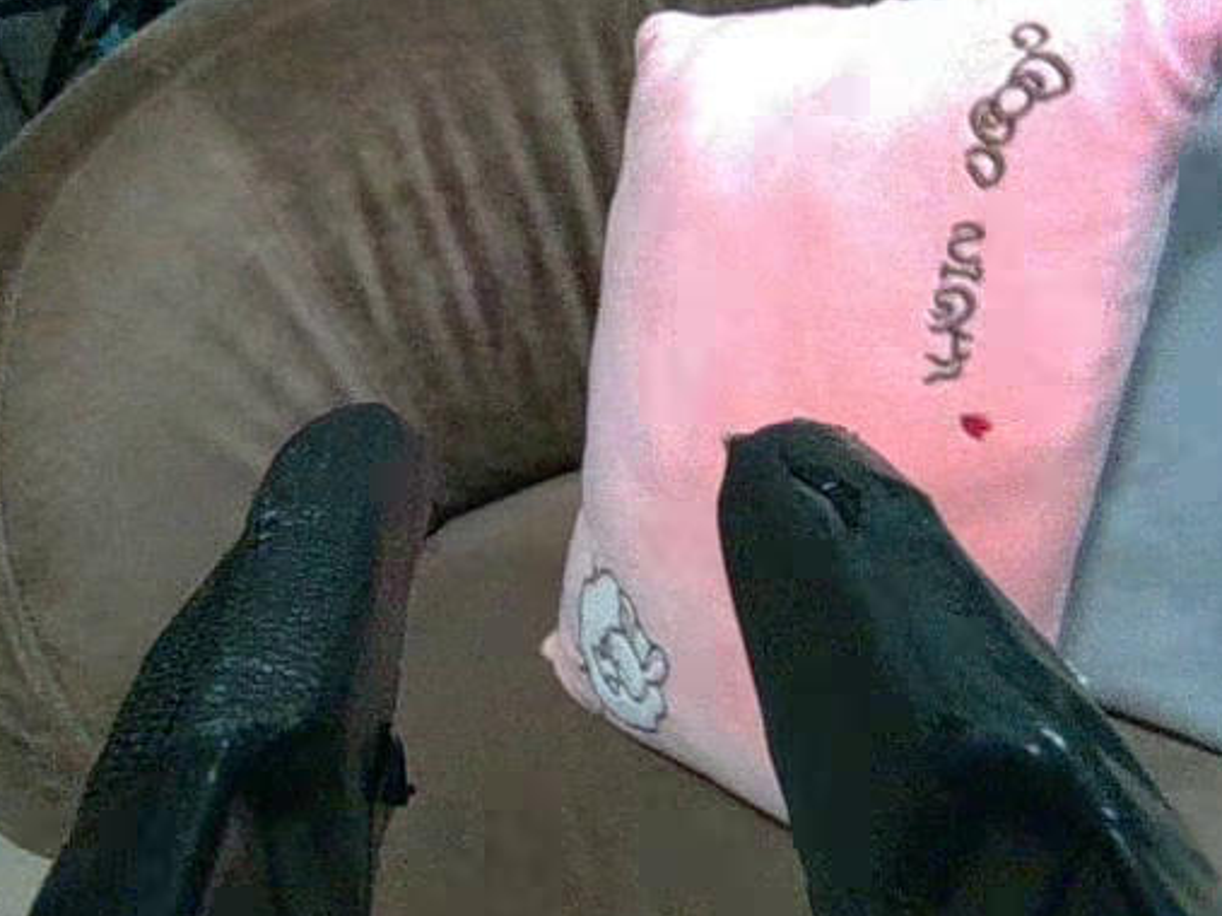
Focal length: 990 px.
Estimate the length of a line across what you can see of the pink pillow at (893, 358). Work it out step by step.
True size ≈ 23.0 cm
Opposite edges: (601, 313), (1120, 393)
Size in the image = √((1120 − 601)² + (393 − 313)²) = 525 px
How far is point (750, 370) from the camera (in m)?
0.438
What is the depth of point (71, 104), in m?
0.606
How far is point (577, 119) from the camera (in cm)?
65.6
